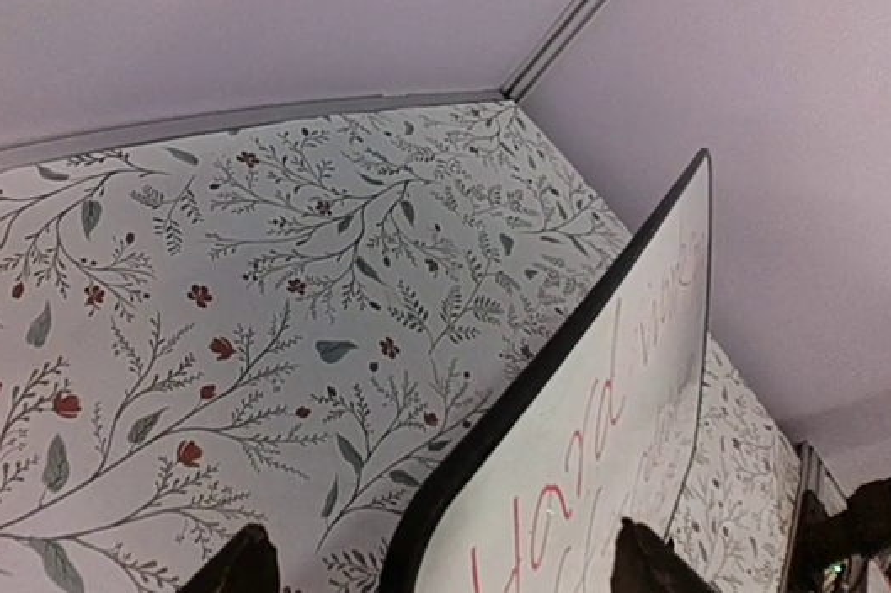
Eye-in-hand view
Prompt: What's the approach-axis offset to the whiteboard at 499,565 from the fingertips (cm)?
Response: 2.3 cm

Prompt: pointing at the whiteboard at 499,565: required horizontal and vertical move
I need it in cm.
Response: right by 1.4 cm / down by 3.8 cm

